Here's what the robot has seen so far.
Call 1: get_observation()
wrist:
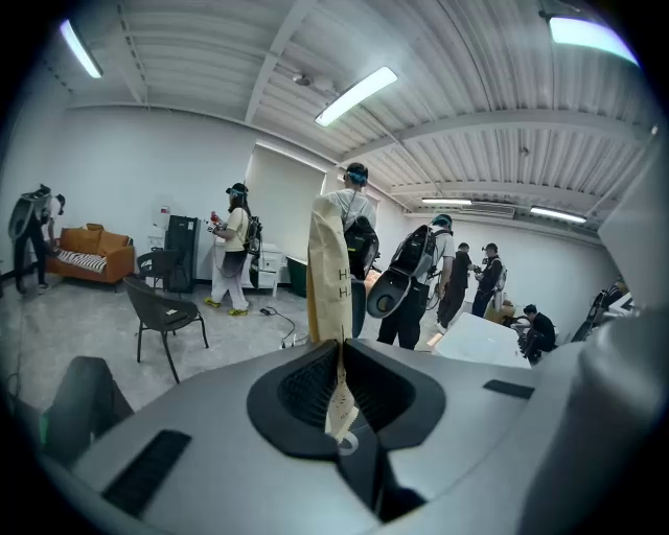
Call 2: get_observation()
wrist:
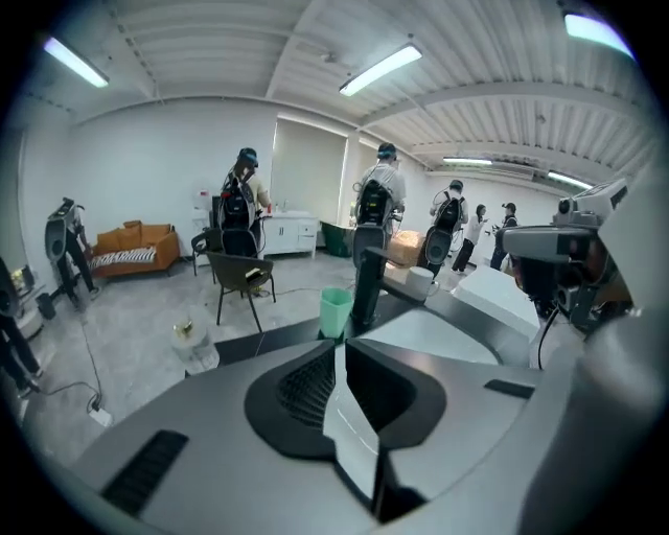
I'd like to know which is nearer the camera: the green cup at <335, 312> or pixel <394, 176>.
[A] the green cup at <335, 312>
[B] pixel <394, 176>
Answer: [A]
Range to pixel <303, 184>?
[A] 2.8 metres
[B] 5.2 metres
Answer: [A]
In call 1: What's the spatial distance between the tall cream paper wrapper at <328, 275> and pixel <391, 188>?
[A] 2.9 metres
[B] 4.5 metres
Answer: [B]
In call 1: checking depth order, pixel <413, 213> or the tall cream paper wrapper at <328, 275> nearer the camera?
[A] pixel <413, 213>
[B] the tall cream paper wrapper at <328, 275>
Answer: [B]
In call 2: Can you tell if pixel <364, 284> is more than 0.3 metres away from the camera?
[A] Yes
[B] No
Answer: [A]
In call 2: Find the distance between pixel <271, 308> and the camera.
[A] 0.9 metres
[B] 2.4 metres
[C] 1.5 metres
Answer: [C]
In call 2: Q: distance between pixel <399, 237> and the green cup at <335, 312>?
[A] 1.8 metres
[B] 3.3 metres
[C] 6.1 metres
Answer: [B]
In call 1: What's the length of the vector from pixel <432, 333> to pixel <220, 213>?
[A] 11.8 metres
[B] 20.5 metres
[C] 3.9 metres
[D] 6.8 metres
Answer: [C]
